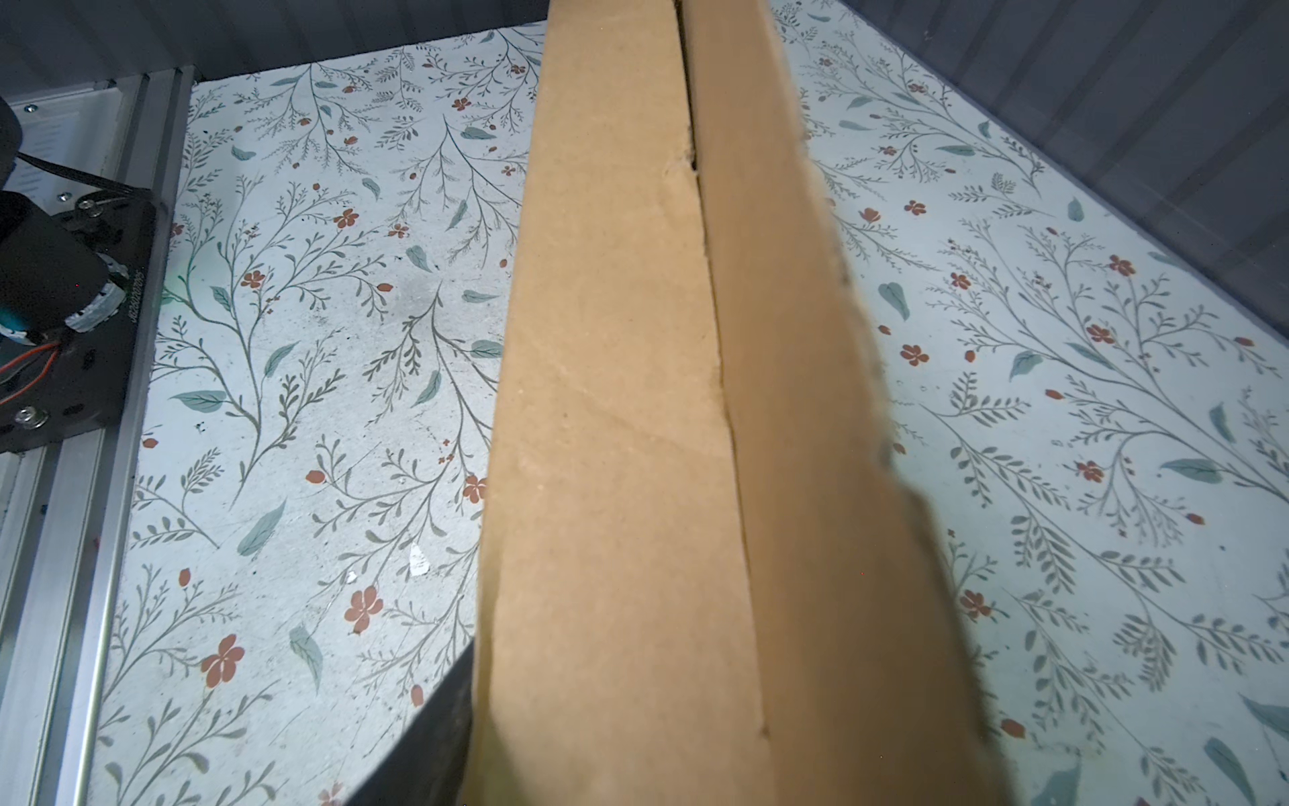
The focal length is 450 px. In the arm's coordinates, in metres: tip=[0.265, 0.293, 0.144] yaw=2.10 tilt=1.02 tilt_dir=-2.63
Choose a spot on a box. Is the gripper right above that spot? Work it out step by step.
Box: pixel (613, 350)
Where the gripper would land: (615, 650)
Offset right in the image ≈ -0.001 m
Offset up in the image ≈ 0.052 m
Image right, in the arm's axes = (cos(yaw), sin(yaw)) = (cos(2.10), sin(2.10)) = (-0.505, 0.863)
Image up, in the arm's axes = (-sin(yaw), cos(yaw)) = (-0.863, -0.505)
Move = offset right × image right + offset up × image up = -0.001 × (-0.505, 0.863) + 0.052 × (-0.863, -0.505) = (-0.044, -0.027) m
Goal = tip + move = (0.265, 0.293) + (-0.044, -0.027) = (0.221, 0.266) m
Length of the move = √((-0.044)² + (-0.027)²) = 0.052 m
Lined up (within 0.02 m)? 0.052 ≥ 0.02, so no
